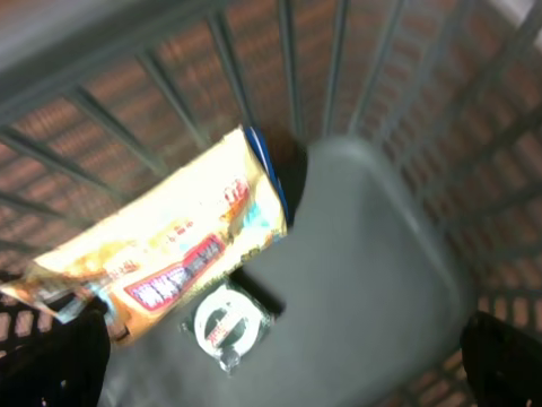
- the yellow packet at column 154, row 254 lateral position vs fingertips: left by 9.7 centimetres
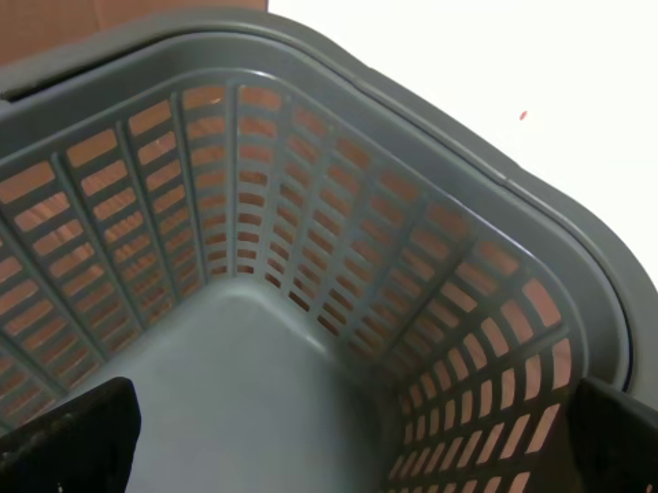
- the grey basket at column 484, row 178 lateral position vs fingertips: right by 5.9 centimetres
